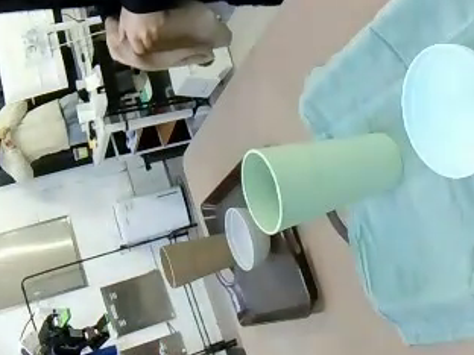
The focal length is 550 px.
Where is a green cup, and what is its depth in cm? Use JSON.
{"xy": [321, 184], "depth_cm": 53.9}
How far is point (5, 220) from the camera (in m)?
4.552
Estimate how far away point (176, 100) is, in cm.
403.7
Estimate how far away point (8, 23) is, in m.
3.574
